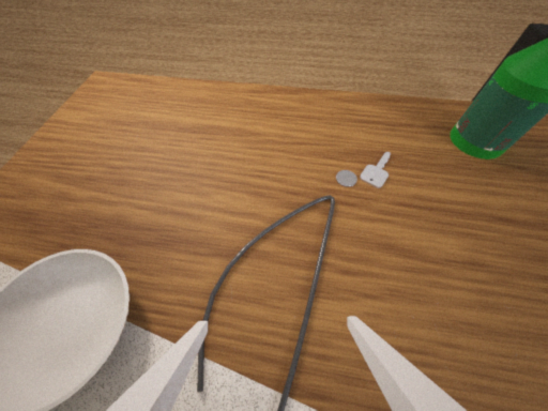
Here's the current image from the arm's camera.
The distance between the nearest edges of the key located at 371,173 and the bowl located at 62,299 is 26.2 centimetres.
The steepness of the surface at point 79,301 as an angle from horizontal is 0°.
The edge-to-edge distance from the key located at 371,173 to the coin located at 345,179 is 0.4 centimetres.
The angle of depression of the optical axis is 58°.
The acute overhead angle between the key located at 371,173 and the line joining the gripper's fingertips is 52°.
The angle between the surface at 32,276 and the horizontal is 58°.
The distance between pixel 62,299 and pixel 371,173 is 34.1 centimetres.
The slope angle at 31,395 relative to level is 44°.
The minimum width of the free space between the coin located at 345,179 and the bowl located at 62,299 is 23.6 centimetres.
